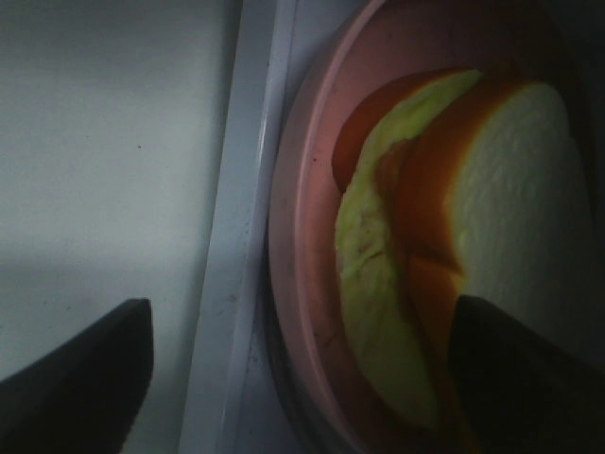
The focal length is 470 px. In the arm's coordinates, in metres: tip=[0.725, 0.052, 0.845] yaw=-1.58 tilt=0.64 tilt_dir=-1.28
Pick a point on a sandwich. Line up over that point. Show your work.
Sandwich: pixel (473, 218)
Spot straight below the gripper: (158, 245)
Gap right in the picture ≈ 0.070 m
Gap up in the picture ≈ 0.022 m
Picture right, in the arm's axes = (cos(yaw), sin(yaw)) = (cos(-1.58), sin(-1.58)) = (-0.009, -1.000)
Picture up, in the arm's axes = (-sin(yaw), cos(yaw)) = (1.000, -0.009)
Move = gap right * picture right + gap up * picture up = 0.070 * (-0.009, -1.000) + 0.022 * (1.000, -0.009) = (0.021, -0.070) m
New position = tip + move = (0.725, 0.052) + (0.021, -0.070) = (0.746, -0.018) m
Length of the move = sqrt(0.021^2 + (-0.070)^2) = 0.073 m
Lined up already (within 0.02 m)? 0.073 >= 0.02, so no
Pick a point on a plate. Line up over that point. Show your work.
Plate: pixel (302, 189)
Spot straight below the gripper: (158, 245)
Gap right in the picture ≈ 0.011 m
Gap up in the picture ≈ 0.034 m
Picture right, in the arm's axes = (cos(yaw), sin(yaw)) = (cos(-1.58), sin(-1.58)) = (-0.009, -1.000)
Picture up, in the arm's axes = (-sin(yaw), cos(yaw)) = (1.000, -0.009)
Move = gap right * picture right + gap up * picture up = 0.011 * (-0.009, -1.000) + 0.034 * (1.000, -0.009) = (0.034, -0.011) m
New position = tip + move = (0.725, 0.052) + (0.034, -0.011) = (0.759, 0.041) m
Length of the move = sqrt(0.034^2 + (-0.011)^2) = 0.036 m
Lined up already (within 0.02 m)? 0.036 >= 0.02, so no
